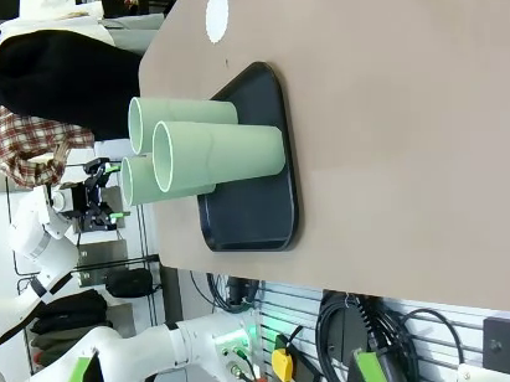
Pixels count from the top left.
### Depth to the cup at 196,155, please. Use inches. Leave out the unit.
20.2

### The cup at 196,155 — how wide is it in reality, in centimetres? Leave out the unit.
7.2

